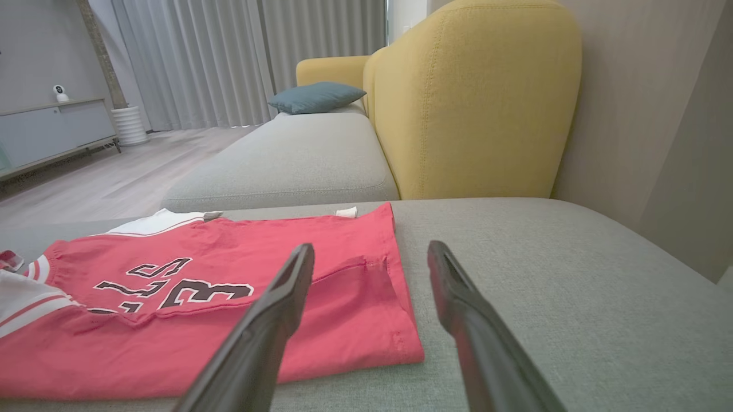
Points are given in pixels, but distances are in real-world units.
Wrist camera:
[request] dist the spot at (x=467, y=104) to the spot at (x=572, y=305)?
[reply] Approximately 38.1 centimetres
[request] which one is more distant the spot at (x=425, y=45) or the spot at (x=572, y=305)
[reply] The spot at (x=425, y=45)
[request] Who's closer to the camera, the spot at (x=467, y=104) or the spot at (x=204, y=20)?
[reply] The spot at (x=467, y=104)
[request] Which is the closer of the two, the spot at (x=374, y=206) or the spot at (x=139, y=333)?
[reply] The spot at (x=139, y=333)
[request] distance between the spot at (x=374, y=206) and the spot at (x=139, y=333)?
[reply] Approximately 32.0 centimetres
